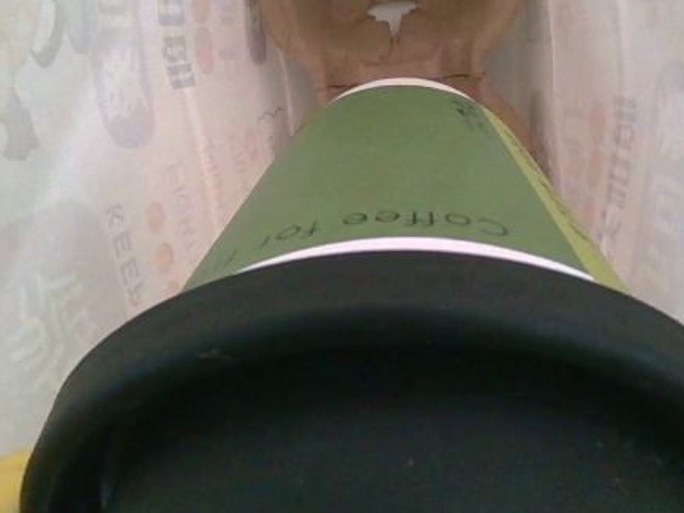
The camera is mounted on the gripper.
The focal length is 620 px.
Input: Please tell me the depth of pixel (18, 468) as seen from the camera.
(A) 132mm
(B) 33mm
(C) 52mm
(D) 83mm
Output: (D)
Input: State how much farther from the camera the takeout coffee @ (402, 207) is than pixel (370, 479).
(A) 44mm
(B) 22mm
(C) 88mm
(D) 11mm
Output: (B)
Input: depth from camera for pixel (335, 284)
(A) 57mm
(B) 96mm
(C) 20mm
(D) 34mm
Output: (A)
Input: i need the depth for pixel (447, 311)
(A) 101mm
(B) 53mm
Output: (B)
